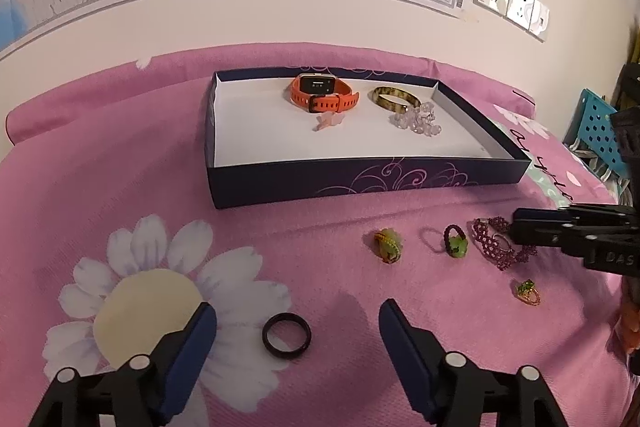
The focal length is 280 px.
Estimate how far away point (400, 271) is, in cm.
15.0
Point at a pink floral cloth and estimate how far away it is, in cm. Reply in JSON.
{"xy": [98, 203], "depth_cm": 16.6}
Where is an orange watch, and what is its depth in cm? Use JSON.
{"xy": [321, 87], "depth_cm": 28.4}
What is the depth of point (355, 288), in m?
0.141
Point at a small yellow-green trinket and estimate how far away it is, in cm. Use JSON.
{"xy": [389, 244], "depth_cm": 14.7}
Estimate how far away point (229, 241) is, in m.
0.155
